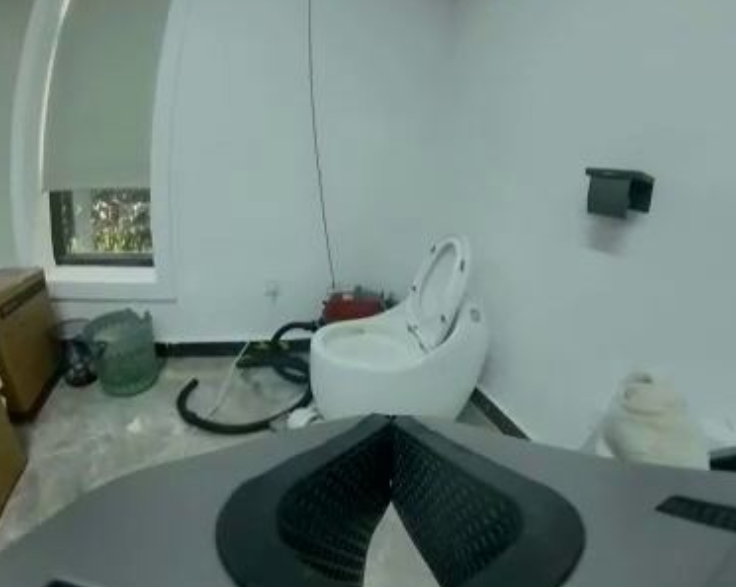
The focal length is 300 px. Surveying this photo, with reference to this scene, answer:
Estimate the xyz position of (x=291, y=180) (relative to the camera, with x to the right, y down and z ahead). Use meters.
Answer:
(-0.402, -0.579, 1.461)

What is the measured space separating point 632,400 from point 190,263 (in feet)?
5.668

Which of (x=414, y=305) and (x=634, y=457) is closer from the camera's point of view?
(x=634, y=457)

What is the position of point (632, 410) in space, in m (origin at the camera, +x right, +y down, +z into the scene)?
(0.160, 0.077, 0.140)

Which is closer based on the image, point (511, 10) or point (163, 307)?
point (511, 10)

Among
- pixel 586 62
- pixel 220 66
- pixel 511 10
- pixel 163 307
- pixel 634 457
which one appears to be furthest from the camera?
pixel 163 307

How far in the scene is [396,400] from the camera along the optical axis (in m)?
1.008

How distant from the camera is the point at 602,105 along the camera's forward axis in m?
0.689

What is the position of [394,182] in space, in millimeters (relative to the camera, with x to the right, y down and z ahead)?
(146, -622, 1590)

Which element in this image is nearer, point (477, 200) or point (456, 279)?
point (456, 279)

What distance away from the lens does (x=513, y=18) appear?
0.943 m

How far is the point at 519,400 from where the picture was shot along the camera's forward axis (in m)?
1.158

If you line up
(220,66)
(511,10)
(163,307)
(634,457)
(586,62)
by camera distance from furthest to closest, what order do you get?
(163,307), (220,66), (511,10), (586,62), (634,457)

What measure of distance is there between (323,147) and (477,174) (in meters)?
0.809

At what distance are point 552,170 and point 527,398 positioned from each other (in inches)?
36.05

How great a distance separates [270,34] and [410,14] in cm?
80.4

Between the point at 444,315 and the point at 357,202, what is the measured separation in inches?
34.79

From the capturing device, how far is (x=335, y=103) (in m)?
1.372

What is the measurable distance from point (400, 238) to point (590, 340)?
3.733 feet

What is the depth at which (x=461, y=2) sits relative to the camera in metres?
1.243

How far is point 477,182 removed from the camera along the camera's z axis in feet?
4.409

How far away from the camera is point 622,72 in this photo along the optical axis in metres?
0.592

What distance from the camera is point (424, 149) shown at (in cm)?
156.7
